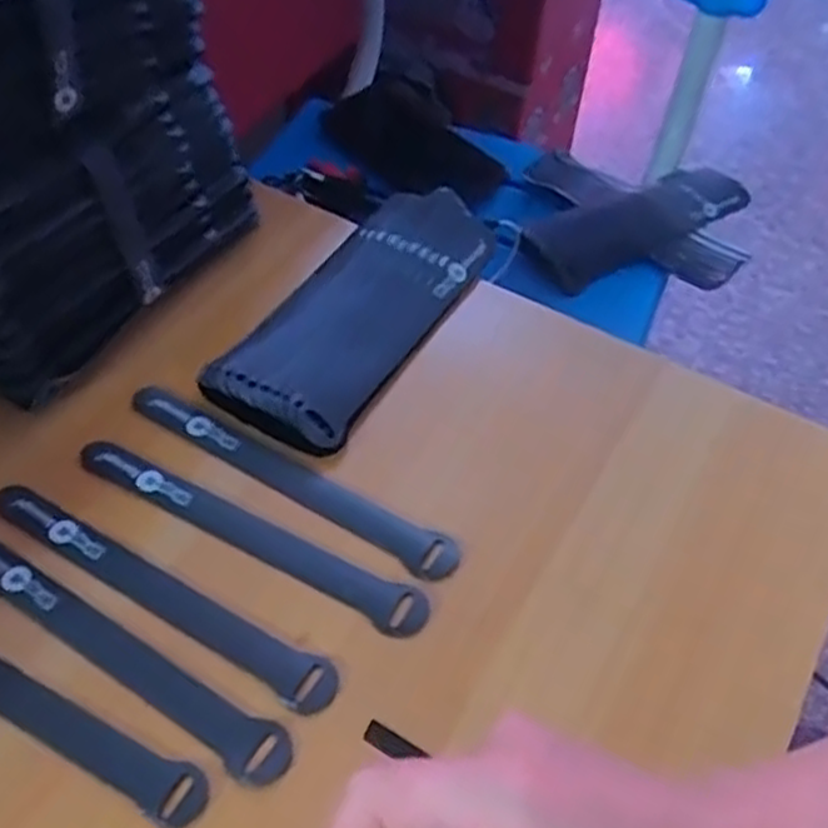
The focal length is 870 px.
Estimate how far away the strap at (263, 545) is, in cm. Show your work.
Endpoints: (81, 459), (426, 622)
Actual span ≈ 18.8 cm
Span in pixels = √((426 - 81)² + (622 - 459)²) = 382 px
Distance from the camera = focal length × actual span / span in pixels = 870 × 18.8 / 382 = 42.8 cm
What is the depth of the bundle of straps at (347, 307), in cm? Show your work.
Endpoints: (247, 423), (472, 215)
Actual span ≈ 18.2 cm
Span in pixels = √((472 - 247)² + (423 - 215)²) = 306 px
Distance from the camera = focal length × actual span / span in pixels = 870 × 18.2 / 306 = 51.7 cm
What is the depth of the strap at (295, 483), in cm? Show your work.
Endpoints: (133, 401), (456, 568)
Actual span ≈ 19.0 cm
Span in pixels = √((456 - 133)² + (568 - 401)²) = 364 px
Distance from the camera = focal length × actual span / span in pixels = 870 × 19.0 / 364 = 45.4 cm
